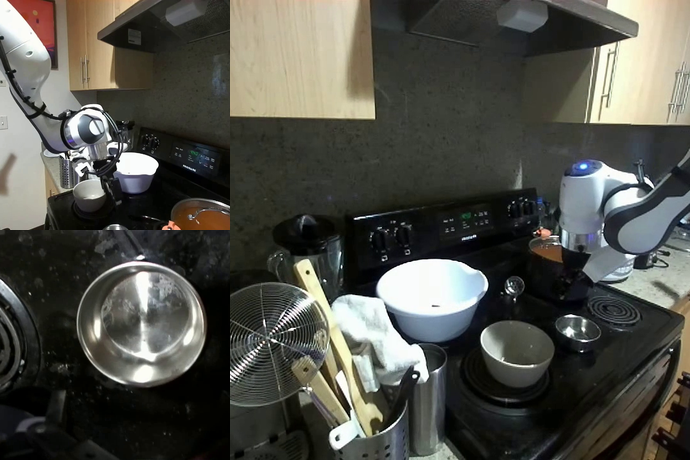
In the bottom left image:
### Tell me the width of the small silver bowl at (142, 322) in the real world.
It measures about 4.4 inches.

